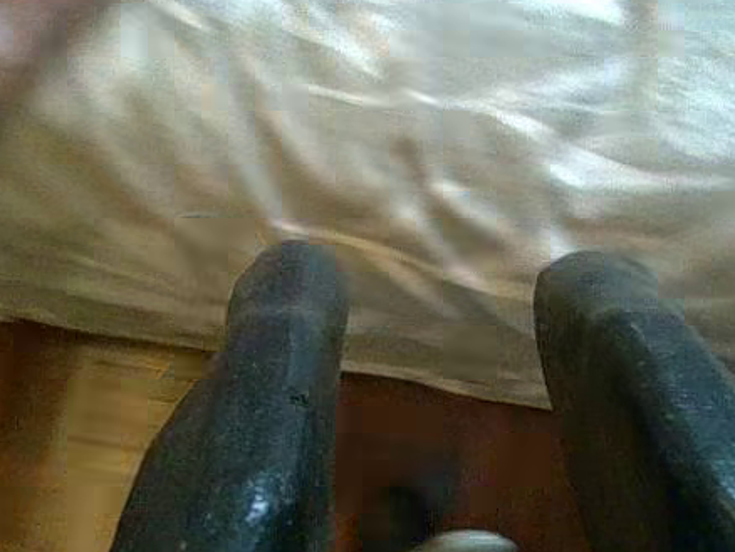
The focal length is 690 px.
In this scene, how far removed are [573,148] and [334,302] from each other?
0.227 meters

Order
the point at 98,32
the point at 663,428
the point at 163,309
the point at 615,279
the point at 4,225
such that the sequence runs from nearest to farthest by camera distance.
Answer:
the point at 663,428 < the point at 615,279 < the point at 98,32 < the point at 4,225 < the point at 163,309

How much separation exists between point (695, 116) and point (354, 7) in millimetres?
156

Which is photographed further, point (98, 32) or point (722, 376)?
point (98, 32)

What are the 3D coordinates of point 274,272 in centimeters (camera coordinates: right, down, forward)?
(-1.2, 0.0, 8.8)

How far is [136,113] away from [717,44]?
0.256 m

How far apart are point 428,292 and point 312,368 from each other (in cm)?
23.9

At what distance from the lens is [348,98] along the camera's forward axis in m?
0.283

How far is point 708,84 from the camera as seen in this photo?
0.943 feet

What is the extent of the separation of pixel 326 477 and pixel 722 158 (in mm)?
277

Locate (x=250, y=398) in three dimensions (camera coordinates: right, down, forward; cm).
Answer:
(-1.1, 1.1, 6.4)

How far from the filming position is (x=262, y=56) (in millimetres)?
283

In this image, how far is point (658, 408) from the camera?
0.208 feet

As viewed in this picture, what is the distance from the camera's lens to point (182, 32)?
0.281 metres

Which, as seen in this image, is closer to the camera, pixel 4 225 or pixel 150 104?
pixel 150 104

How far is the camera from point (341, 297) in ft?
0.303

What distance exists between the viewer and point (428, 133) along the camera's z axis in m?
0.282

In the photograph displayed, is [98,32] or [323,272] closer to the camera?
[323,272]

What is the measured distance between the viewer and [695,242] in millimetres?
289

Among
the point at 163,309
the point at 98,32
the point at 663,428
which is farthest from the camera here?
the point at 163,309

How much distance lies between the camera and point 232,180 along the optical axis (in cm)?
28.9

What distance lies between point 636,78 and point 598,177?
4.9cm

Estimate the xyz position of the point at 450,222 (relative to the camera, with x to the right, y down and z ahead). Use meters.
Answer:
(0.035, -0.023, 0.288)
